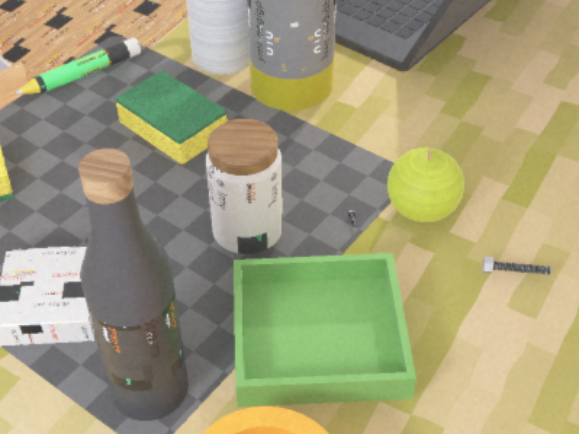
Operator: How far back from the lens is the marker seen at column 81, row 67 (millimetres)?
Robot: Approximately 949 millimeters
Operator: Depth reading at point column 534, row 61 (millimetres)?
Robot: Approximately 976 millimeters
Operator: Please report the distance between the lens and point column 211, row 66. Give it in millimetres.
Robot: Approximately 958 millimeters
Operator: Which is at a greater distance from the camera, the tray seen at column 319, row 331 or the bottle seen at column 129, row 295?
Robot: The tray
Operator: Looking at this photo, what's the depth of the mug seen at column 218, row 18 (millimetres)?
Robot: Approximately 913 millimeters
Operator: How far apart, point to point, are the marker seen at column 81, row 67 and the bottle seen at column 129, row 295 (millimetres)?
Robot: Approximately 453 millimeters
